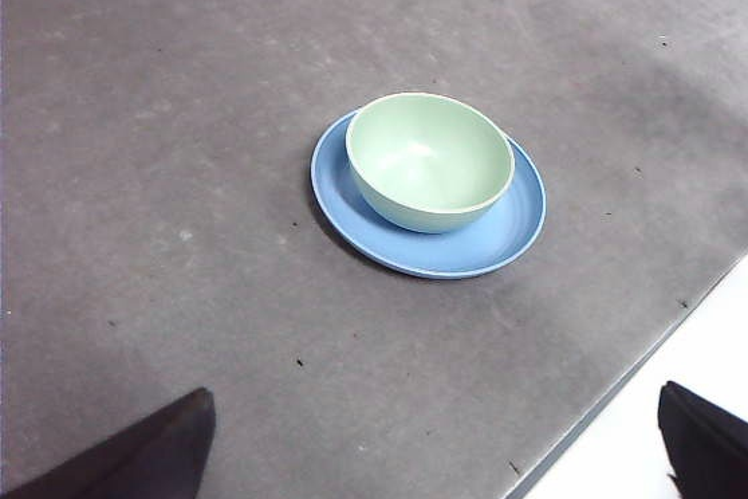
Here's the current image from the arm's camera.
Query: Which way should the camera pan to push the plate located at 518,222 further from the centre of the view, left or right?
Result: left
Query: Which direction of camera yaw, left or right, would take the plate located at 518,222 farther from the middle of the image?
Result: left
